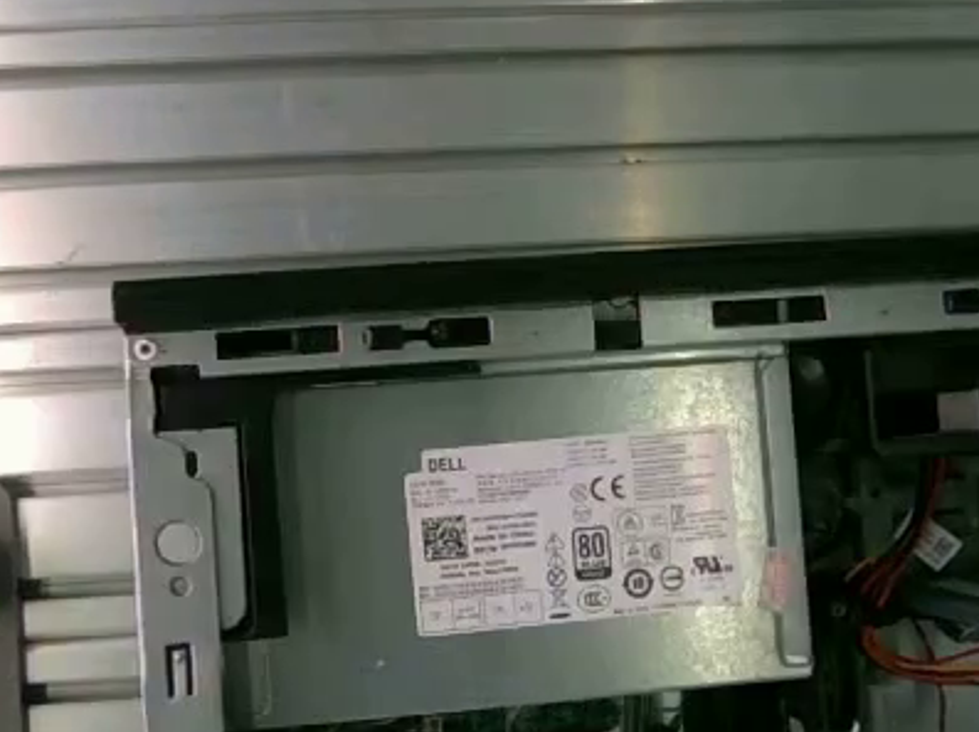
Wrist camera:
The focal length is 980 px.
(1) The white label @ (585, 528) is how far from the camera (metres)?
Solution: 0.225 metres.
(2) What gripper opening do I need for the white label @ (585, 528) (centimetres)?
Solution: 4.1 centimetres.
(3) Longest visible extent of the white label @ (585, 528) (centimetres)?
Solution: 7.7 centimetres.
